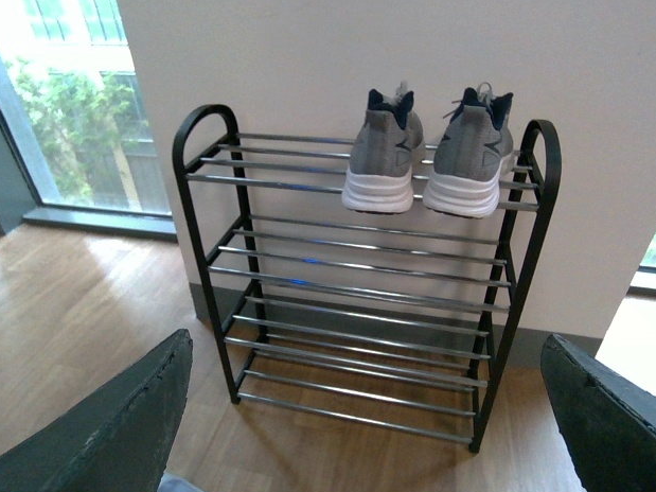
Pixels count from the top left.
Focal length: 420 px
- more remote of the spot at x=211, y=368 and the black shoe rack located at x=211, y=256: The spot at x=211, y=368
